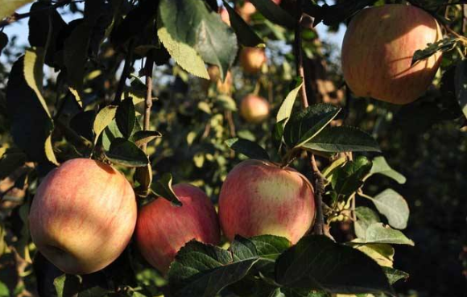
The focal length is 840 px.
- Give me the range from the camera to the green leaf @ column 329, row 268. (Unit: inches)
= 19.8
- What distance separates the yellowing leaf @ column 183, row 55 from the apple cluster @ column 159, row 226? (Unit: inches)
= 5.1
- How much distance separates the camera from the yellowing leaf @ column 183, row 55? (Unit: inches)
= 22.6
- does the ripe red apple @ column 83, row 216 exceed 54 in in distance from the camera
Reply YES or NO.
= NO
